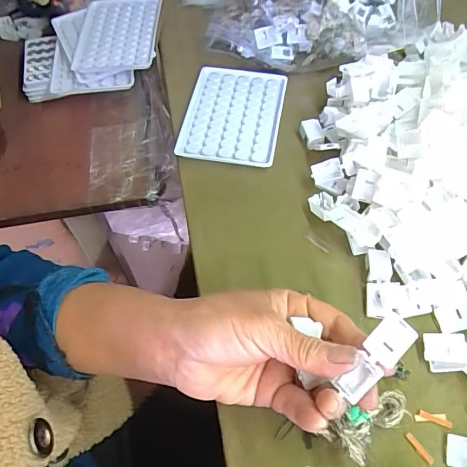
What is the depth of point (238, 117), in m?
0.432
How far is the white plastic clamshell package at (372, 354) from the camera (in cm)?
24.6
